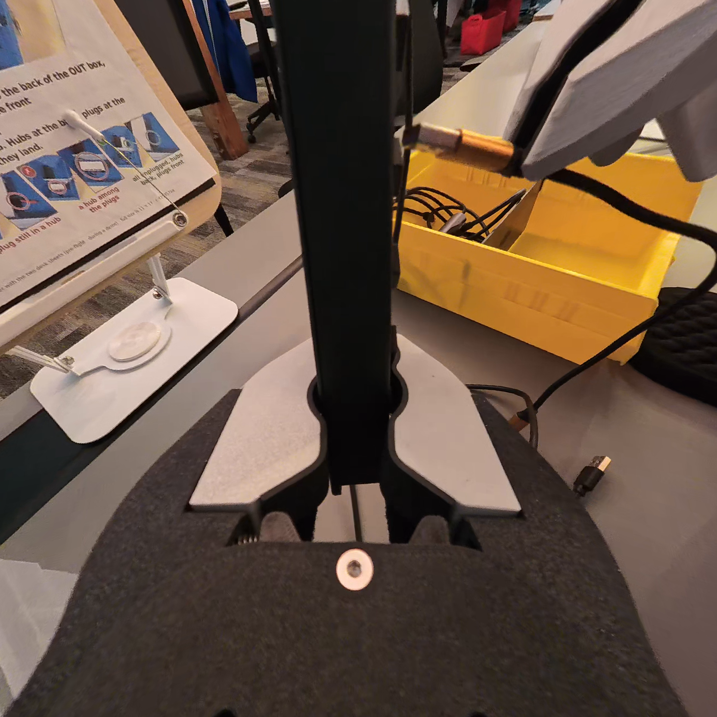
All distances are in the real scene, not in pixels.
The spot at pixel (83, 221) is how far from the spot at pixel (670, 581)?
49.4 cm
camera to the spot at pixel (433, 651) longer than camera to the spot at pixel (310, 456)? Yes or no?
No
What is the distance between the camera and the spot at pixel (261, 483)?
6.6 cm
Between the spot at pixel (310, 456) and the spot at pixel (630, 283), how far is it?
42.7 cm
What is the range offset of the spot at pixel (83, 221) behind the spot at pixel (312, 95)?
18.4 cm
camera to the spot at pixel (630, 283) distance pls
33.8 cm
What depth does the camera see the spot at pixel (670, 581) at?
19.6 cm
